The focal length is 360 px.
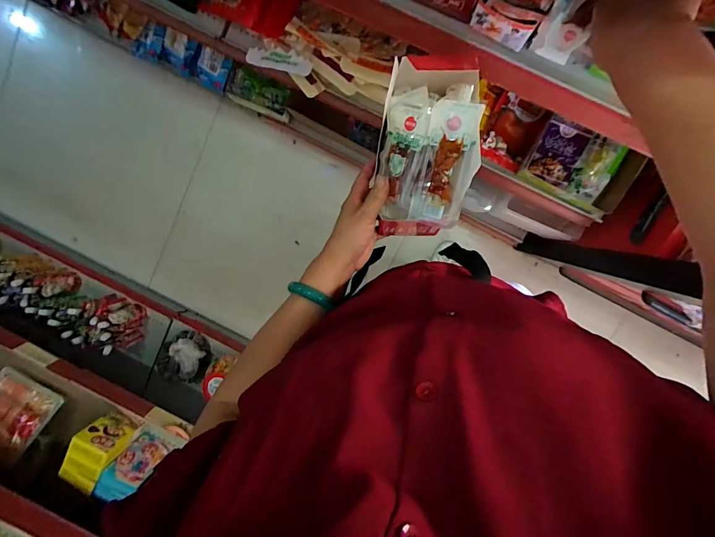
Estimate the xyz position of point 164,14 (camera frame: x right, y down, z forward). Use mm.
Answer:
(-447, -590, 845)

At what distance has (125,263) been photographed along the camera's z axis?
1.444 meters

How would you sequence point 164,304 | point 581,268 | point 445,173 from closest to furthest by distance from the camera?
point 445,173, point 581,268, point 164,304

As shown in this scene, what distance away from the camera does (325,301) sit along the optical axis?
428 mm

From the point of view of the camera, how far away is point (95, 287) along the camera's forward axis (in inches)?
50.86

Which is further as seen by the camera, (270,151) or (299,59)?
(270,151)

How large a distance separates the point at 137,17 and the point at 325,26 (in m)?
0.740

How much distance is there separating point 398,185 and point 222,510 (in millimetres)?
343

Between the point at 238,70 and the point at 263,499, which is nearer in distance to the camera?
the point at 263,499

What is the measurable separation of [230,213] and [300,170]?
334 mm

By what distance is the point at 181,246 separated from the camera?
4.688 ft

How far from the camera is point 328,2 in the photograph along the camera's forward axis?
1.725ft

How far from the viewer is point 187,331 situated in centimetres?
128.2

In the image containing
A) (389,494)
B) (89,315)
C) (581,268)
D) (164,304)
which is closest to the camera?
(389,494)

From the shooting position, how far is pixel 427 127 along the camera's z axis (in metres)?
0.395

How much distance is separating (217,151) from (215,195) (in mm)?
169

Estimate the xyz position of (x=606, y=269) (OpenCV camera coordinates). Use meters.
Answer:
(0.653, 0.002, 0.954)

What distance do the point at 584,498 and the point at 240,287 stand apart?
59.13 inches

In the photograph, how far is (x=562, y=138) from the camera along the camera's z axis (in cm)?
74.5

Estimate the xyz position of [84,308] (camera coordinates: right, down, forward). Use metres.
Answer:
(-0.899, 0.131, 1.197)

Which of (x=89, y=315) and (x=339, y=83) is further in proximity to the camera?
(x=89, y=315)

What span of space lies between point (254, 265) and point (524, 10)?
134.6 centimetres

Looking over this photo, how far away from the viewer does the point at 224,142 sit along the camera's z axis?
1.367 meters
